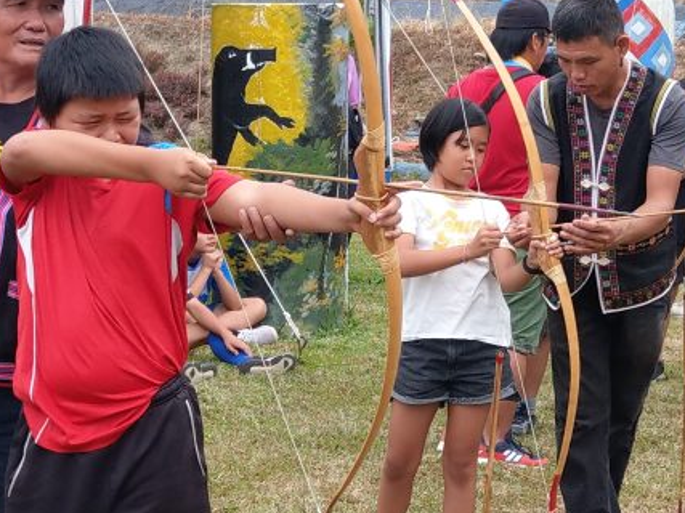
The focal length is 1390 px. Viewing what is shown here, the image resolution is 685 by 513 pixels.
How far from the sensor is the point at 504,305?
412cm

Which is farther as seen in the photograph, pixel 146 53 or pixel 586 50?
pixel 146 53

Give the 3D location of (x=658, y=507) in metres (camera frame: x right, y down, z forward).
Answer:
(1.16, 0.92, 5.11)

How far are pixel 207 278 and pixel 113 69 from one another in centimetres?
513

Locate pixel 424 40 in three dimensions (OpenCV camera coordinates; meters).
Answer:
(1.15, -3.03, 19.60)

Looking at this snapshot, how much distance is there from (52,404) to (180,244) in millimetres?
372

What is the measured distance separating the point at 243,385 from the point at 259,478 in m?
1.56

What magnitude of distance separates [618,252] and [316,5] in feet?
13.9

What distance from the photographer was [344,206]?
2432 millimetres

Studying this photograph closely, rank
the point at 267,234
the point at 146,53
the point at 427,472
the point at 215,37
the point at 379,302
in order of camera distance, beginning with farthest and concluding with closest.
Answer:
1. the point at 146,53
2. the point at 379,302
3. the point at 215,37
4. the point at 427,472
5. the point at 267,234

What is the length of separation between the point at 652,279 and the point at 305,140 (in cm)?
407

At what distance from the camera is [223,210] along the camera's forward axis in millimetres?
2491

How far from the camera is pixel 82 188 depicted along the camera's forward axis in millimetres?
2526

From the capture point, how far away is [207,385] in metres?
6.91

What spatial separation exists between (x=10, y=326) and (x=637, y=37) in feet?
24.5

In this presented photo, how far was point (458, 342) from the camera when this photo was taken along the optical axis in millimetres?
3994

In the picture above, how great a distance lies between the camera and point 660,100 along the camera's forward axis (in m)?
4.00

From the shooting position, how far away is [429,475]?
549 cm

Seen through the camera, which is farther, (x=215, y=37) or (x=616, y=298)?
(x=215, y=37)

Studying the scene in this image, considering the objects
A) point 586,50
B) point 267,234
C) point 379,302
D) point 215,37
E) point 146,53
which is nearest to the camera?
point 267,234

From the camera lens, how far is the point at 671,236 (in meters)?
4.18

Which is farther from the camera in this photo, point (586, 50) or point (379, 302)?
point (379, 302)

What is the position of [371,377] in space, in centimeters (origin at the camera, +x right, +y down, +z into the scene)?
(15, 62, 719)
